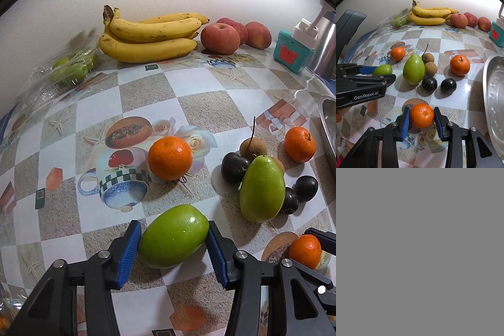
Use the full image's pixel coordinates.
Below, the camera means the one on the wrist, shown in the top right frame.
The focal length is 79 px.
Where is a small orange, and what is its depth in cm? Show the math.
Position in the image: (421, 115)
Endpoints: (410, 111), (433, 120)
Span in the image = sqrt((433 - 410)^2 + (120 - 111)^2) = 25 px
Physical span ≈ 3.4 cm
Depth = focal length * physical span / span in the image = 79 * 3.4 / 25 = 10.7 cm
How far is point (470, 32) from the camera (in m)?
0.194
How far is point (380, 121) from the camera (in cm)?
13.5
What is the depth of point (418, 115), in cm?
10.0
